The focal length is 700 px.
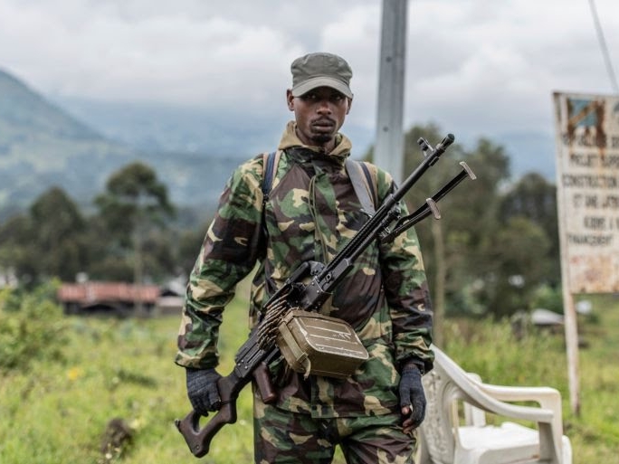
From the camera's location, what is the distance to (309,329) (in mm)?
2148

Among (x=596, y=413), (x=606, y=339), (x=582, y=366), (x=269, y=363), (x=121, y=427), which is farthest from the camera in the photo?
(x=606, y=339)

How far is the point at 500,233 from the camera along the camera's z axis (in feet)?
100

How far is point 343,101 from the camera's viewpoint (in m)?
2.45

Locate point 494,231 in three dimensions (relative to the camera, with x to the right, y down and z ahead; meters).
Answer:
(8.31, -0.04, 31.47)

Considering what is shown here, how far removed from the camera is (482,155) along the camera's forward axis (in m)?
39.1

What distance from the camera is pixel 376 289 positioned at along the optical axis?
97.5 inches

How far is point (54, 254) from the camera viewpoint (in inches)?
1939

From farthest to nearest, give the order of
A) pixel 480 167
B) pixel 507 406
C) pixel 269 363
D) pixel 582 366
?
1. pixel 480 167
2. pixel 582 366
3. pixel 507 406
4. pixel 269 363

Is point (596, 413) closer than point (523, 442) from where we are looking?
No

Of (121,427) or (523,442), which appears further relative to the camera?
(121,427)

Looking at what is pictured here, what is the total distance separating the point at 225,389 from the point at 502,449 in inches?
59.0

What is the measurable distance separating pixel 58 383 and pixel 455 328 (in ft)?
12.8

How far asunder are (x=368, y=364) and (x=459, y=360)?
396 centimetres

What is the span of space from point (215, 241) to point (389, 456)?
94cm

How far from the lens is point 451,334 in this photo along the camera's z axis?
7641mm

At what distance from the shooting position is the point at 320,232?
2389 mm

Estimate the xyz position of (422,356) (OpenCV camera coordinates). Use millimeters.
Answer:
(394, 436, 2449)

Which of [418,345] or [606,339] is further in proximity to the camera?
[606,339]

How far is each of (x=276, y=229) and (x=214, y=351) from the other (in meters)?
0.49

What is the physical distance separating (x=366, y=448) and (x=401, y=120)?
218 centimetres

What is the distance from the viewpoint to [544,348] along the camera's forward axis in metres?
6.91

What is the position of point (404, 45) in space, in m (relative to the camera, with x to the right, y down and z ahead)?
(0.55, -1.07, 4.02)
